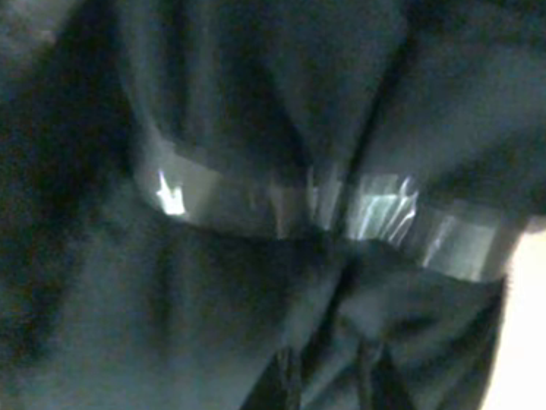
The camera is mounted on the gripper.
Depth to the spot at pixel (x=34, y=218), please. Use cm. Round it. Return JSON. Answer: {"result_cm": 13}
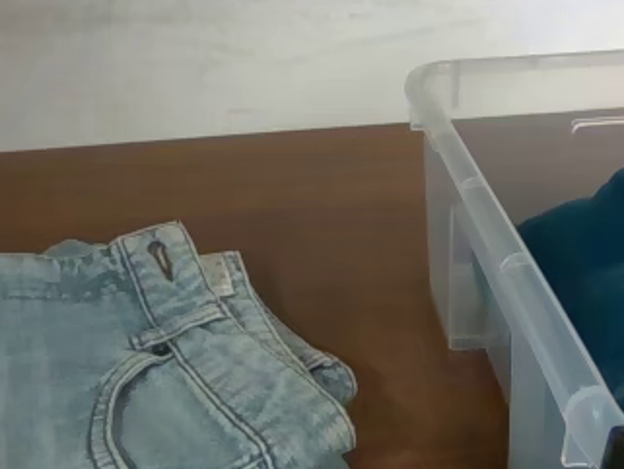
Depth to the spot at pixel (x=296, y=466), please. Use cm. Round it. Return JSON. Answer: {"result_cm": 24}
